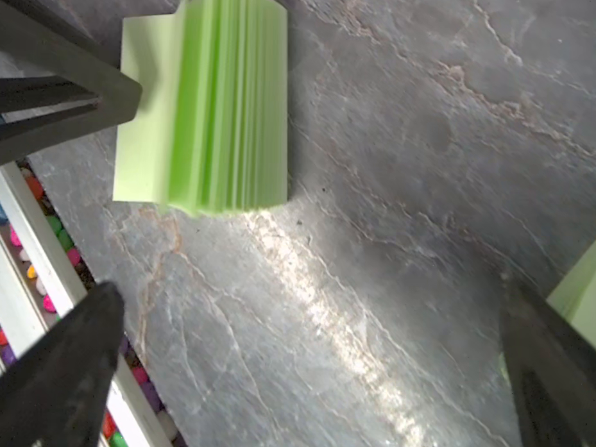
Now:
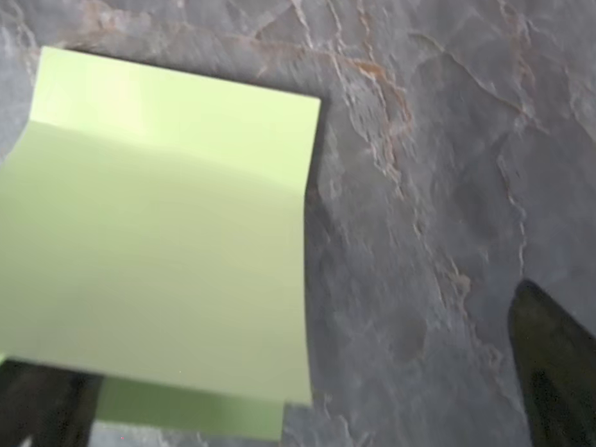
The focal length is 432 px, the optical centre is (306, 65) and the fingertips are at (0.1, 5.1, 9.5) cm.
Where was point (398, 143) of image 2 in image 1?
[356, 11]
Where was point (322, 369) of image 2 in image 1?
[385, 185]
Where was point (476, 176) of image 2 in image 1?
out of view
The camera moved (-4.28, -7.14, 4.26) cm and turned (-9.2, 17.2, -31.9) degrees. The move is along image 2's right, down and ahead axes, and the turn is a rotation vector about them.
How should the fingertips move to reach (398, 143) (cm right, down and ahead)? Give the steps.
Same point in image 1: (356, 11)
Lens distortion: small
Without the rotation = (356, 11) rotated by (9.2, -17.2, 31.9) degrees = (273, -58)
Parallax in y = -58 - 143 = -201 px
Pixels from centre = -58 - 65 = -123 px
Depth = (focal length * move down - pixels from centre * move ahead) / parallax = (432 * (-7.14) - (-123) * 4.26) / (-201) = (-3084.48 - (-523.98)) / (-201) = -2560.5 / (-201) = 12.7 cm
Right of the camera: about 2.7 cm
Down from the camera: about 2.1 cm
Offset = (right, down, depth) - fingertips = (2.7, 2.1, 12.7) - (0.1, 5.1, 9.5) = (2.6, -3.0, 3.2) cm
Between the fingers? no
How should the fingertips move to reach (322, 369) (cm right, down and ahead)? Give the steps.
Same point in image 1: (385, 185)
Lens distortion: small
Without the rotation = (385, 185) rotated by (9.2, -17.2, 31.9) degrees = (205, 104)
Parallax in y = 104 - 369 = -265 px
Pixels from centre = 104 - 65 = 39 px
Depth = (focal length * move down - pixels from centre * move ahead) / parallax = (432 * (-7.14) - 39 * 4.26) / (-265) = (-3084.48 - 166.14) / (-265) = -3250.62 / (-265) = 12.3 cm
Right of the camera: about 0.4 cm
Down from the camera: about 8.1 cm
Offset = (right, down, depth) - fingertips = (0.4, 8.1, 12.3) - (0.1, 5.1, 9.5) = (0.3, 3.0, 2.8) cm
Between the fingers? no
